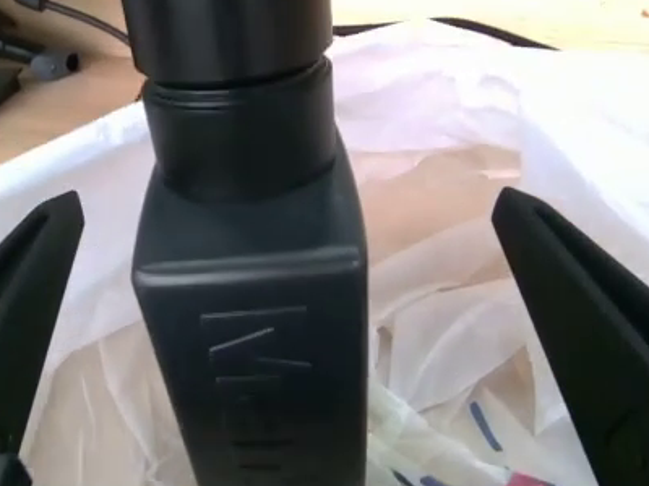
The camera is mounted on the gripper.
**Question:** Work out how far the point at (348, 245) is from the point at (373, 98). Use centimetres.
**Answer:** 10.4 centimetres

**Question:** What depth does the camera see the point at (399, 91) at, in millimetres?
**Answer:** It's roughly 170 millimetres from the lens.

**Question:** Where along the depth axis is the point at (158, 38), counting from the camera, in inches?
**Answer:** Around 2.8 inches.

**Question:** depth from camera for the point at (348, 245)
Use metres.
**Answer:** Around 0.077 metres.

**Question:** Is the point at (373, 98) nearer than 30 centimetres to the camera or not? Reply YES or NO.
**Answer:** YES

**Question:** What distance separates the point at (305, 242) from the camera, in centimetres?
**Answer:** Close to 7.7 centimetres.

